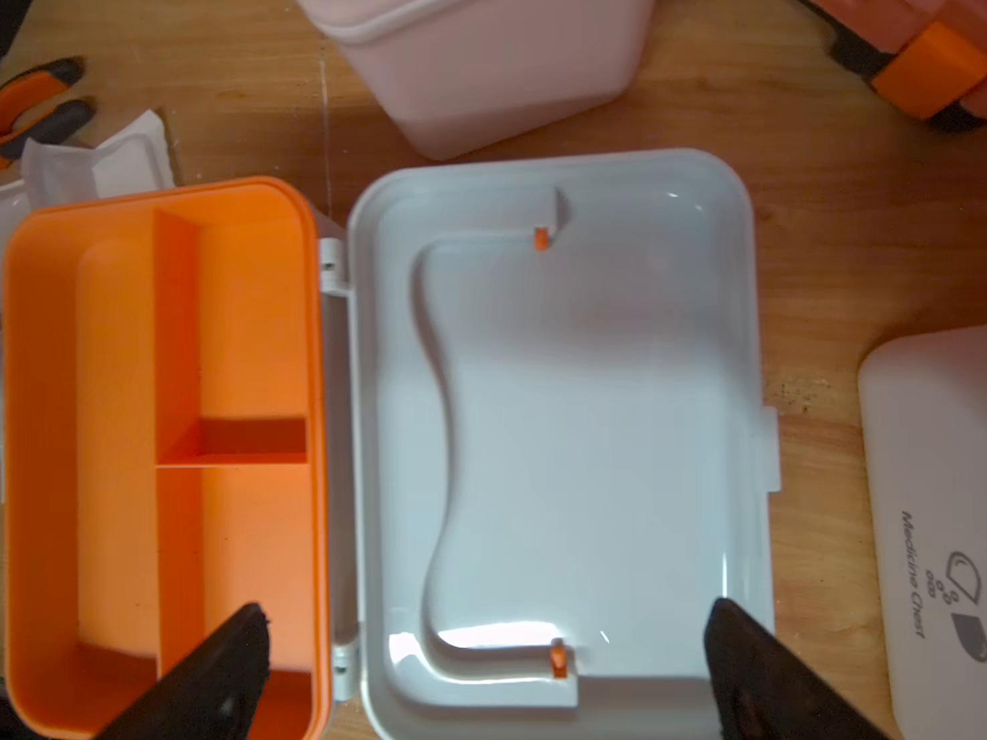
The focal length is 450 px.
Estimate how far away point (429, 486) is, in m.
0.194
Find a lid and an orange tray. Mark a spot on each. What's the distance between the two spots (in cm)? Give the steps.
Lid: at (567, 452), depth ≈ 19.6 cm
Orange tray: at (166, 514), depth ≈ 19.7 cm
Offset in the image plane ≈ 17.7 cm
Depth offset = 19.7 − 19.6 = 0.1 cm
Distance = √(offset in the image plane² + depth offset²) = √(17.7² + 0.1²) = 17.7 cm
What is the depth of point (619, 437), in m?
0.194
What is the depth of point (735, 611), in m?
0.088
